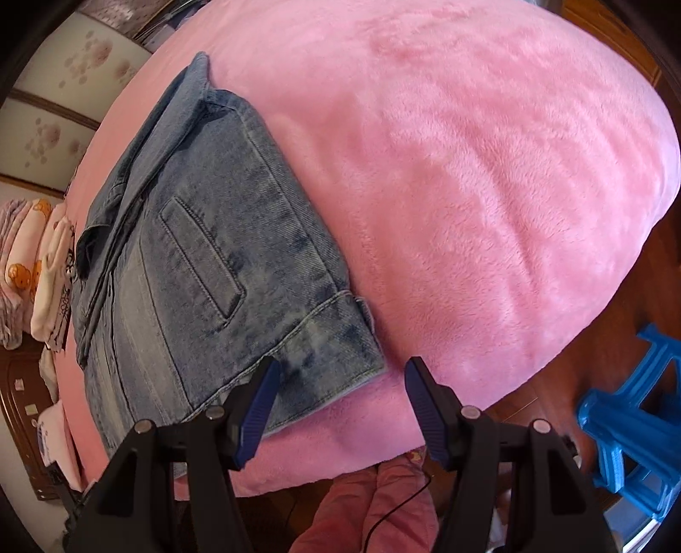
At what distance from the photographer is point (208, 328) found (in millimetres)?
146

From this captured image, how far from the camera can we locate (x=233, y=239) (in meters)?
0.14

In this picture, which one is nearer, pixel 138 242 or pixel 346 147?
pixel 346 147

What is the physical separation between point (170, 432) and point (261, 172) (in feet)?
0.47

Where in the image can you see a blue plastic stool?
(630, 417)

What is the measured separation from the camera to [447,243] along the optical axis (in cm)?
10.7

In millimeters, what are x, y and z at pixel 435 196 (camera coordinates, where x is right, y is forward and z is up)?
(43, 109, 45)

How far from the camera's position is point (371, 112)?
0.404 ft

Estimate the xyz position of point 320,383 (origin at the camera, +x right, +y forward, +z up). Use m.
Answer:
(-0.011, 0.116, -0.042)

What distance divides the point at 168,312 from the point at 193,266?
42 millimetres

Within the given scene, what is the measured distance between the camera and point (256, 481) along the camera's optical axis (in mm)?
163

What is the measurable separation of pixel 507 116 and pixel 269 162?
14.2 centimetres

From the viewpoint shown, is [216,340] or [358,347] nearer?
[358,347]

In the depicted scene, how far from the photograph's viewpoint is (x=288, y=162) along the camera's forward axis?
139mm

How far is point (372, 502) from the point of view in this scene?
1.309 ft

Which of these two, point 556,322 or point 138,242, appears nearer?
point 556,322

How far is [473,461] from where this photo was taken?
0.05 meters

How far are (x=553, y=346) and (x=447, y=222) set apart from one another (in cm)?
8.2
